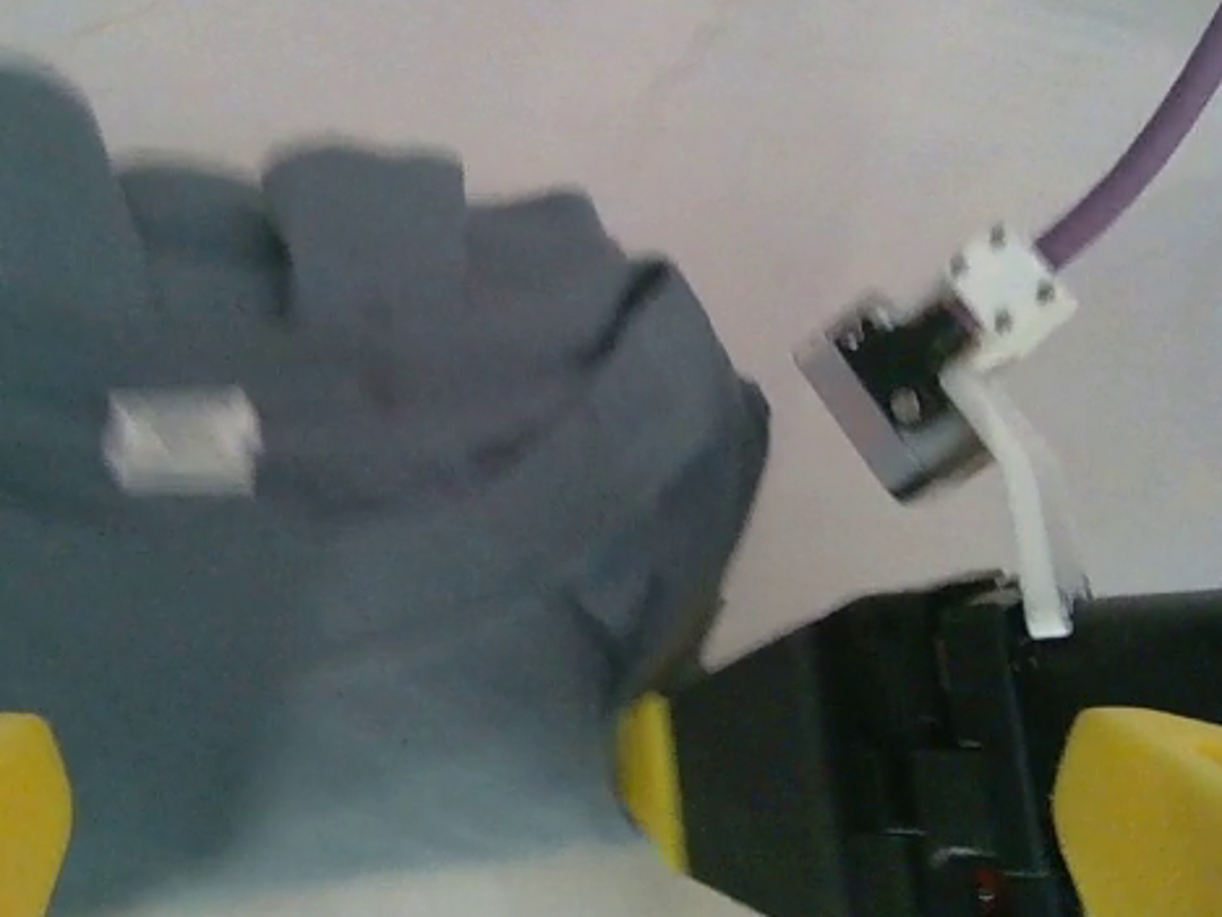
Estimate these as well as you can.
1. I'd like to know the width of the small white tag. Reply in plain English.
About 35 mm, judging by the image.
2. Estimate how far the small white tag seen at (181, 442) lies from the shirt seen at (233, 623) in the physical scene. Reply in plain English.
It's about 44 mm.
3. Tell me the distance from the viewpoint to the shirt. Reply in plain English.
232 mm.
